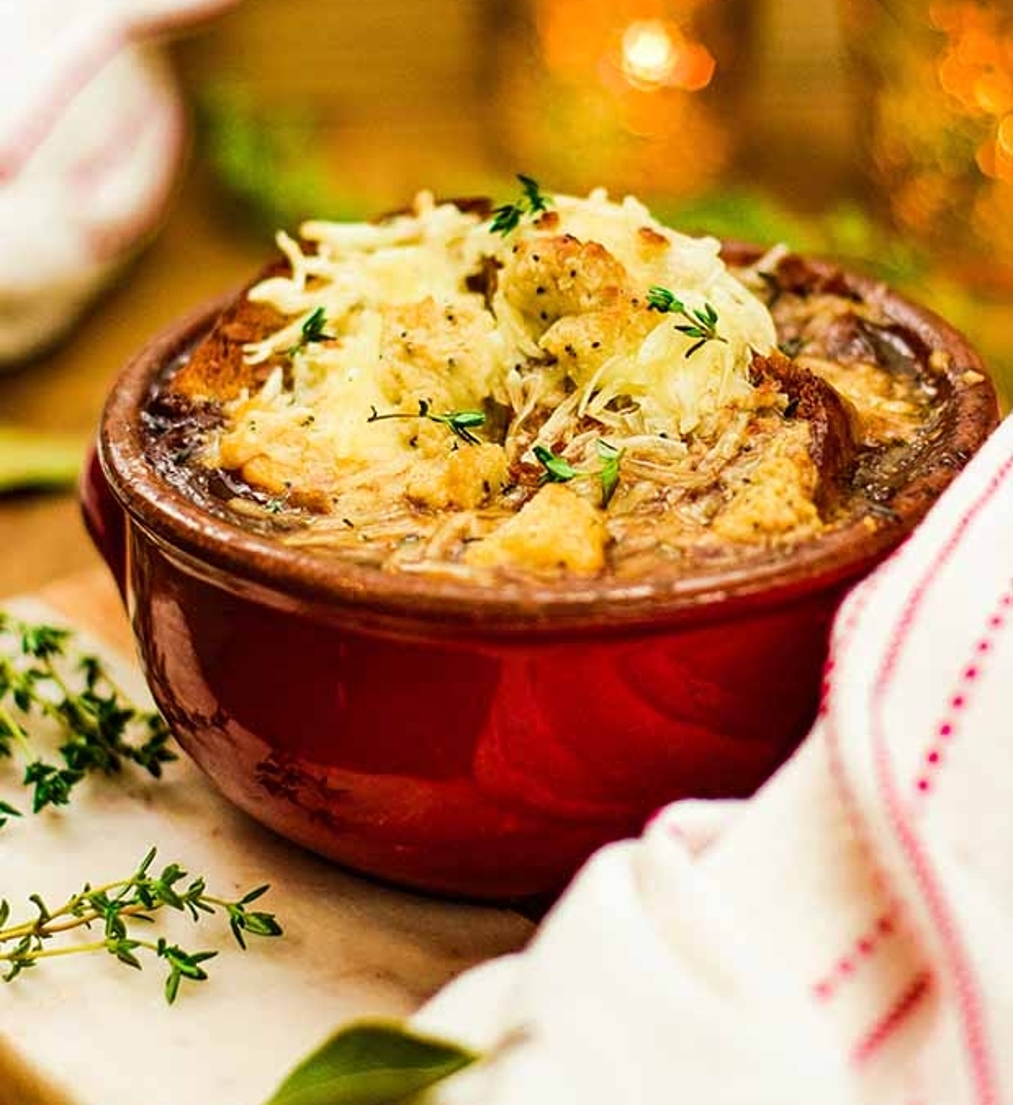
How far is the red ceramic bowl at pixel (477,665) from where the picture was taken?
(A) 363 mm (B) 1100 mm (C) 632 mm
A
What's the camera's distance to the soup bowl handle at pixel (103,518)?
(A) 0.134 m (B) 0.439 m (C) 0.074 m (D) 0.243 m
B
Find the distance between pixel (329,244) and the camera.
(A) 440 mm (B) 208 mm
A
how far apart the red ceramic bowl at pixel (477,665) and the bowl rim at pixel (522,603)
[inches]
0.5 in
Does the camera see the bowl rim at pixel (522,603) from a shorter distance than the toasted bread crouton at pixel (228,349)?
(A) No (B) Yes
B
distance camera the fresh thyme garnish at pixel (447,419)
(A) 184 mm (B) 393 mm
B
